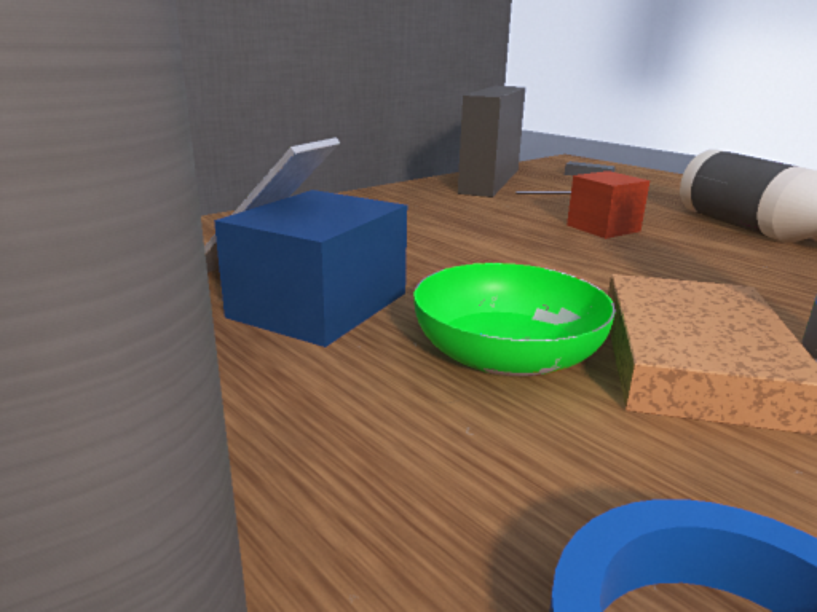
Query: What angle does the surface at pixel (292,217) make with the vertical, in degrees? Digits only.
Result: 90
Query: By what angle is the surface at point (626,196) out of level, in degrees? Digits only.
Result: 90
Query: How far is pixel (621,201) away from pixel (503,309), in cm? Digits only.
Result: 22.4
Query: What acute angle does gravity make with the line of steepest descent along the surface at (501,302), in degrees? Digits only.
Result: 46
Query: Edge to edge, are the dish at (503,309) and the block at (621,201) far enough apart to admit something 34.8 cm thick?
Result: no
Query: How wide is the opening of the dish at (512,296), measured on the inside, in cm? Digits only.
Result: 10.8
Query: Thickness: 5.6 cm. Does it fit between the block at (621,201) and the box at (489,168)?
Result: yes
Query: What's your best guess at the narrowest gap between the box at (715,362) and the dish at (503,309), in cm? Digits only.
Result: 0.5
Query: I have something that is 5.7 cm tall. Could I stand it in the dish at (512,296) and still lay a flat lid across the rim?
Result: no
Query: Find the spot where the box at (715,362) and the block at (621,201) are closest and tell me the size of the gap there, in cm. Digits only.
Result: 16.8
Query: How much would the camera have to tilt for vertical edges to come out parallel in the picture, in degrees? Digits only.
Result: 24
